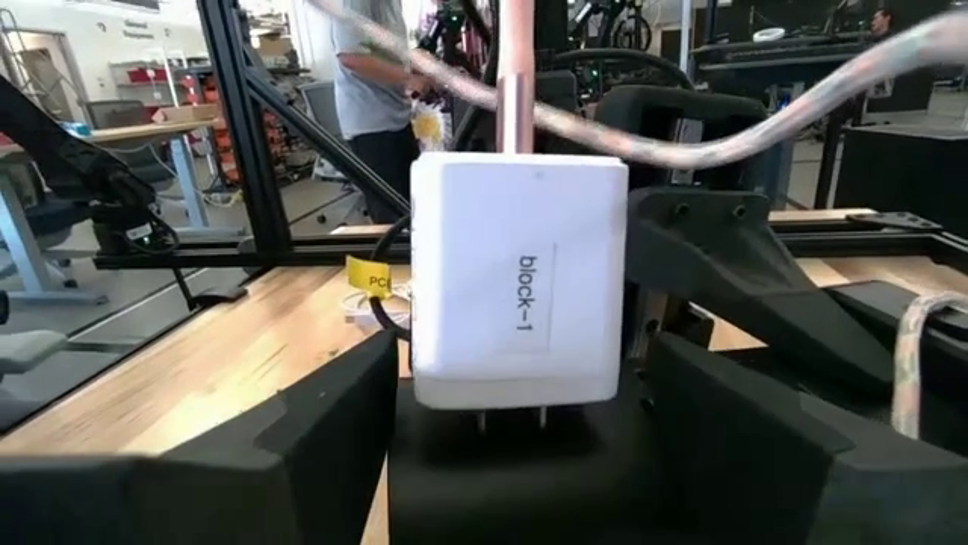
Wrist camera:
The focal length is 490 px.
How far away is the white charger block at (519, 280) from the hand's fingertips in centimetres? The separation between the fingertips and the white charger block at (519, 280) measures 2.9 cm.
